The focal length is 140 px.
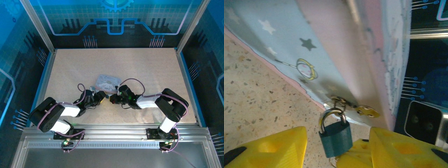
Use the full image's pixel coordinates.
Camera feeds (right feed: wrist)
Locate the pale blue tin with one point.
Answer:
(287, 42)

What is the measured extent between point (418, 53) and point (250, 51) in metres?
0.846

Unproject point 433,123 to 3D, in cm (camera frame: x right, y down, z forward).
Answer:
(10.1, 4.1, 14.0)

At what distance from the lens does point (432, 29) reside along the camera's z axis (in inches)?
27.96

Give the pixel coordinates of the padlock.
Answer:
(336, 137)

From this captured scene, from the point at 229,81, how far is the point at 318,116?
0.310 feet

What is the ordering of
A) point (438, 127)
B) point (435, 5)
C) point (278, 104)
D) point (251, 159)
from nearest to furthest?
point (251, 159), point (278, 104), point (438, 127), point (435, 5)

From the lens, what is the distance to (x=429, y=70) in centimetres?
69.5

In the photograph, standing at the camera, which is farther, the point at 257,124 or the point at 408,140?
the point at 257,124

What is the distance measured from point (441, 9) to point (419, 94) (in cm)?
39.4

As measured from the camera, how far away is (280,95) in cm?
10.5

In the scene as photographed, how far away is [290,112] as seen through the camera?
0.380ft

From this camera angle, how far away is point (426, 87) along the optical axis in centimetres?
68.0

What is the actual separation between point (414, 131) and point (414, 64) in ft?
2.254

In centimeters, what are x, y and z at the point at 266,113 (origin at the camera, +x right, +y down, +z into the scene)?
(-5.0, 2.1, 9.7)

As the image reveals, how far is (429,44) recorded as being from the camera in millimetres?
729

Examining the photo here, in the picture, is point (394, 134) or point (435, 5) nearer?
point (394, 134)

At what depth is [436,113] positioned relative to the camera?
13.8 centimetres

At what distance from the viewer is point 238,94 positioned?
3.13 inches
